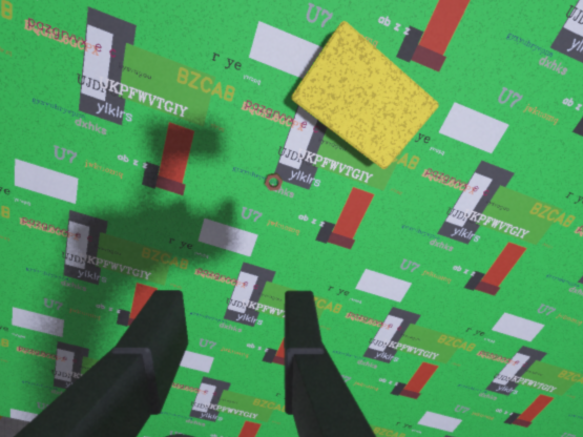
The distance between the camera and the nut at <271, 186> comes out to thirty centimetres.
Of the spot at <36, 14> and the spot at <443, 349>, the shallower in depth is the spot at <36, 14>.
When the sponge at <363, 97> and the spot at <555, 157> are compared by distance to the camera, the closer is the sponge at <363, 97>.
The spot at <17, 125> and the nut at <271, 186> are twenty-five centimetres apart.
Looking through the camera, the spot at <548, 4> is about twenty-five centimetres away.
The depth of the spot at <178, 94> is twenty-seven centimetres.
